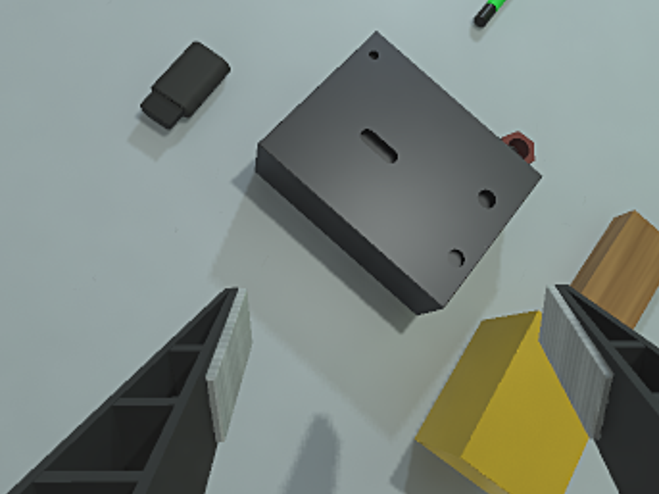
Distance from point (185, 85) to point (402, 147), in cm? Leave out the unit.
11
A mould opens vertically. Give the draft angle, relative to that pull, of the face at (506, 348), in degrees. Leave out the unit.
1
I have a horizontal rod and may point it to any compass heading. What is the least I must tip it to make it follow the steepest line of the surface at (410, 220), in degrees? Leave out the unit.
0
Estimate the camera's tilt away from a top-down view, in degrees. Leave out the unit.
15
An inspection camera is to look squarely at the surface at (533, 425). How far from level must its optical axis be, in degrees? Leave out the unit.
90
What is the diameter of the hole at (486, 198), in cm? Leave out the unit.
1
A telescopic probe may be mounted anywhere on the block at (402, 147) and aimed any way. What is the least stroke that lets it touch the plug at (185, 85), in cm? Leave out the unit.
4
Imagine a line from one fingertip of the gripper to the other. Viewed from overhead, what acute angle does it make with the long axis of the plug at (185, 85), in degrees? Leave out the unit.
57
